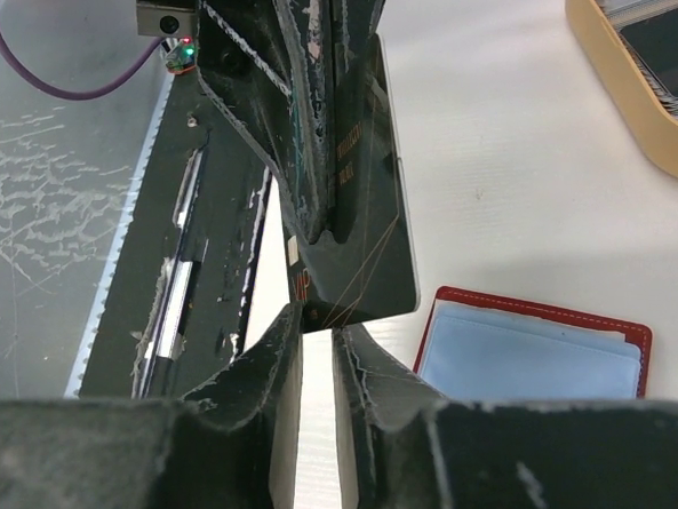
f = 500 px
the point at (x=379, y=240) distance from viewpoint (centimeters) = 10.0
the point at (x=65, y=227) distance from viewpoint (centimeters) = 40.6
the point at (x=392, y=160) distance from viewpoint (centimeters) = 9.4
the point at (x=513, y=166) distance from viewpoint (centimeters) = 30.3
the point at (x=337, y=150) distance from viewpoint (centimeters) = 11.7
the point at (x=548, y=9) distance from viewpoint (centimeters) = 35.0
